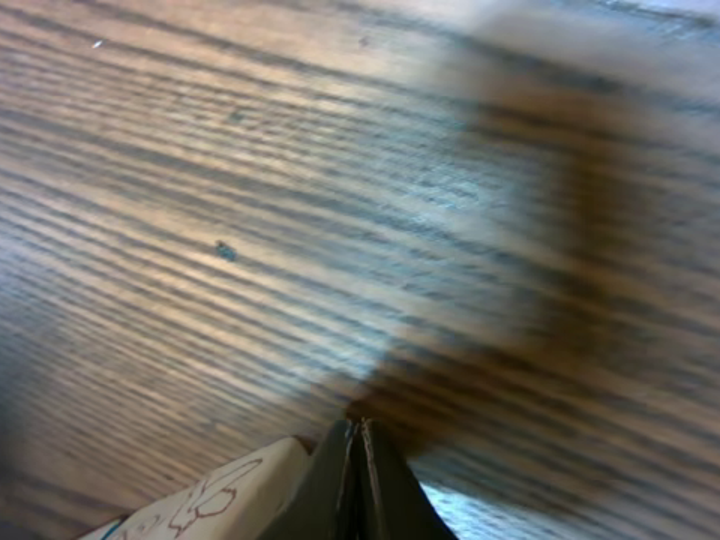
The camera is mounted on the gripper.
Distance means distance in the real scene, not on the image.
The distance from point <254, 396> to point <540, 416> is 5.8 centimetres.
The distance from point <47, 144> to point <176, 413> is 6.7 centimetres.
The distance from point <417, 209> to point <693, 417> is 5.5 centimetres.
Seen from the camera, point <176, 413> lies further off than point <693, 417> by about 3.7 centimetres.
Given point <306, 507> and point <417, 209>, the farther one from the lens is point <417, 209>.
